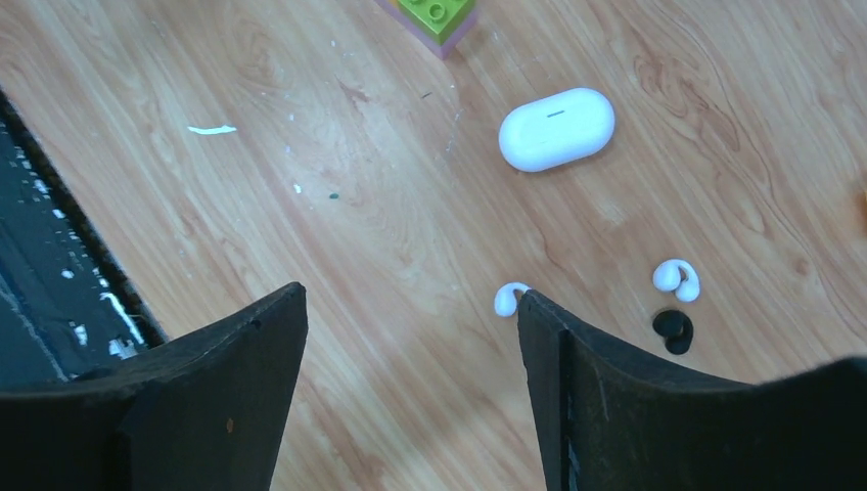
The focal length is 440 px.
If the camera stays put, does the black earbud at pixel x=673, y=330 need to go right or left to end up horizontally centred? left
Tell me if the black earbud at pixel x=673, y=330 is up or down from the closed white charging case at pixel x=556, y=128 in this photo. down
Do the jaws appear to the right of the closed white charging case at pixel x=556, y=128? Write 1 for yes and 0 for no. 0
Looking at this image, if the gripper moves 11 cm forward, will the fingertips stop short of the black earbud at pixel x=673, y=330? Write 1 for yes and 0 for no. 0
